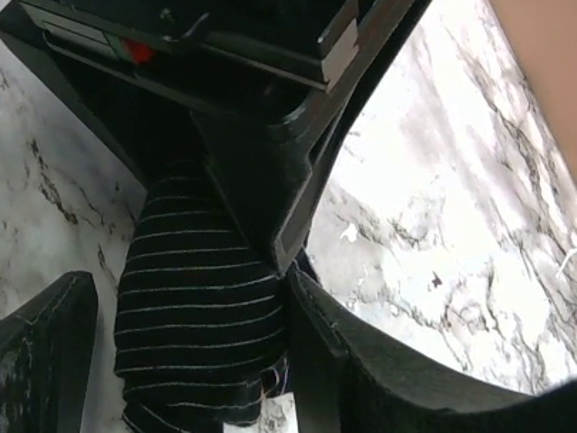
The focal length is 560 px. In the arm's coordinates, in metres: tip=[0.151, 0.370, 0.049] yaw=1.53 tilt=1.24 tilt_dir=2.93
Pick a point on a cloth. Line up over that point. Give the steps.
Cloth: pixel (201, 324)
Spot straight below the gripper: (189, 286)
Offset right in the picture ≈ -0.002 m
Offset up in the picture ≈ -0.012 m
Picture right, in the arm's axes = (cos(yaw), sin(yaw)) = (cos(1.53), sin(1.53)) = (0.041, 0.999)
Picture up, in the arm's axes = (-sin(yaw), cos(yaw)) = (-0.999, 0.041)
Move = offset right × picture right + offset up × picture up = -0.002 × (0.041, 0.999) + (-0.012) × (-0.999, 0.041) = (0.012, -0.002) m
New position = tip + move = (0.151, 0.370) + (0.012, -0.002) = (0.163, 0.368) m
Length of the move = √(0.012² + (-0.002)²) = 0.012 m
Lined up before the move (within 0.02 m)? 0.012 < 0.02, so yes
